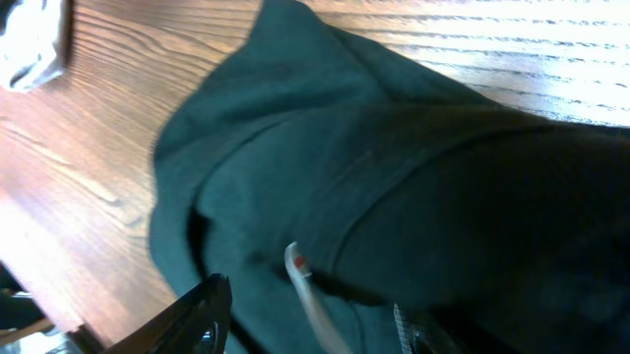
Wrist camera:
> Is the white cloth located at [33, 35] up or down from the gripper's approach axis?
up
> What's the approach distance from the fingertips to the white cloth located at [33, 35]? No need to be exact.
23 cm
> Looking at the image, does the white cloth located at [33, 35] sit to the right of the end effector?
no
